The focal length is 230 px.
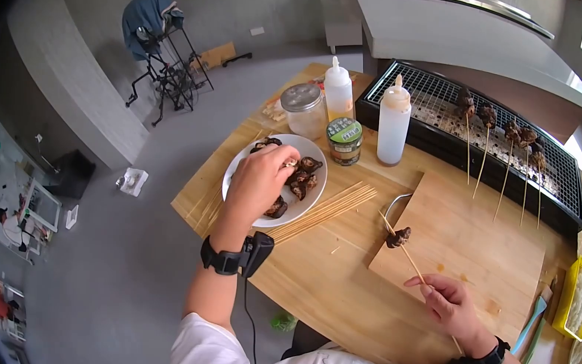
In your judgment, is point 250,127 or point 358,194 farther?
point 250,127

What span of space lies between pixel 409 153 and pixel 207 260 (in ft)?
1.347

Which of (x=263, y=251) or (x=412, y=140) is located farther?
(x=412, y=140)

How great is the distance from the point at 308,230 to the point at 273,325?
0.596 m

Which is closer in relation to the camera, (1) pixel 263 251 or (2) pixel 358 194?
(1) pixel 263 251

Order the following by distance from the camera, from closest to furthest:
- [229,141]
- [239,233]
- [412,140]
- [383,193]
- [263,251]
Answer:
1. [239,233]
2. [263,251]
3. [383,193]
4. [412,140]
5. [229,141]

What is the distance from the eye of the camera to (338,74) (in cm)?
34.9

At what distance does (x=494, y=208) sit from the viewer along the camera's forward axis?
28.4cm

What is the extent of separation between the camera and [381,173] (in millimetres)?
404

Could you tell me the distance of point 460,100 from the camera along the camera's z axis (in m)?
0.347

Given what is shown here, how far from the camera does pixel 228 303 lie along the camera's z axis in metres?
0.294

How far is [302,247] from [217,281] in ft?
0.496

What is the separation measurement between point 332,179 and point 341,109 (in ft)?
0.424

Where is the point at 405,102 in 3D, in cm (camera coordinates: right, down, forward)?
(16.2, -11.6, 28.4)

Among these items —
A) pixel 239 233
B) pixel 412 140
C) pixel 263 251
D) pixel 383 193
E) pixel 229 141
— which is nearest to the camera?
pixel 239 233

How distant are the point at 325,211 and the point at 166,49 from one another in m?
2.485

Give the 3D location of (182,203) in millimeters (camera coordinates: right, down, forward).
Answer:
(-245, 45, 471)

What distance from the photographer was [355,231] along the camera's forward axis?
35.4 cm

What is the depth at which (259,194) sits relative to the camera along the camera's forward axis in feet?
0.848

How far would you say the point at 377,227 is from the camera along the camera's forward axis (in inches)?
13.63

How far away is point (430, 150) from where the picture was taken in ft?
1.311

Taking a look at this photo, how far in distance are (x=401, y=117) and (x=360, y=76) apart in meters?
0.337

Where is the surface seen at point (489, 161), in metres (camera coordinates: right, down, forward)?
(0.369, -0.044, 0.303)
